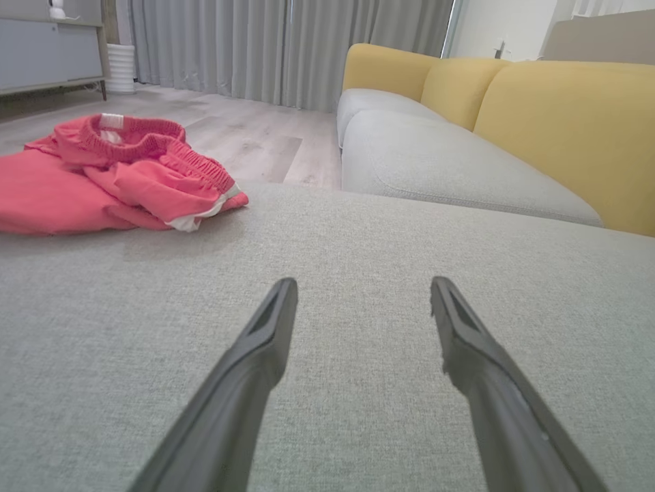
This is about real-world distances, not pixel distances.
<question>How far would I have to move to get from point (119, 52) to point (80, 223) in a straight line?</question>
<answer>roughly 129 in</answer>
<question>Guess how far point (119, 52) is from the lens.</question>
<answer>roughly 111 in</answer>
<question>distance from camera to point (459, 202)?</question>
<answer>roughly 26 in</answer>
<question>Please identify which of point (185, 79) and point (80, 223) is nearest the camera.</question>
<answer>point (80, 223)</answer>
